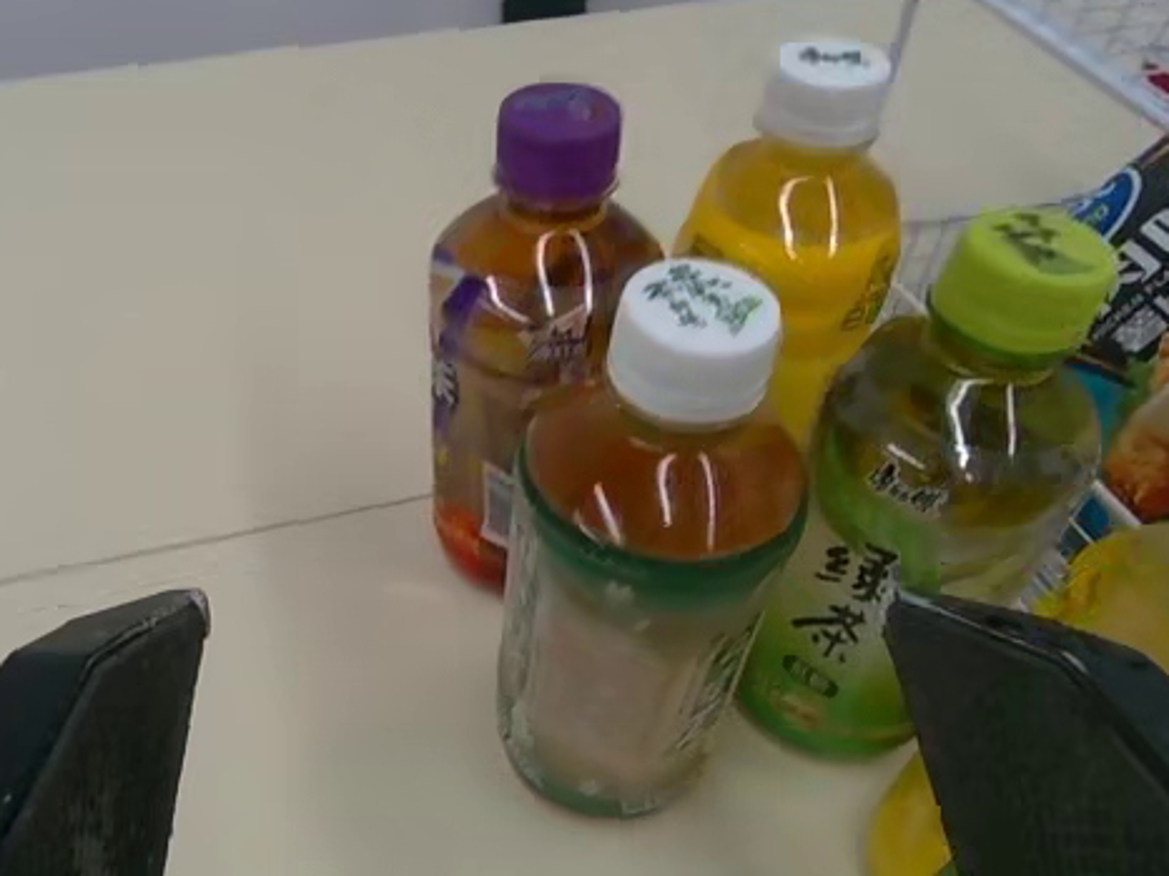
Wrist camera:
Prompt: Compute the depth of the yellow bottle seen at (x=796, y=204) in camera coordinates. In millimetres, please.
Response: 248 mm

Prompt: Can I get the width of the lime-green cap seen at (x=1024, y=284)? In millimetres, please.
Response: 28 mm

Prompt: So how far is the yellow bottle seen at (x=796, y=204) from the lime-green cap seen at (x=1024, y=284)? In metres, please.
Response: 0.078 m

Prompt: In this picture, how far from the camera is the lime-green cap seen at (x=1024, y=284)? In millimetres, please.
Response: 182 mm

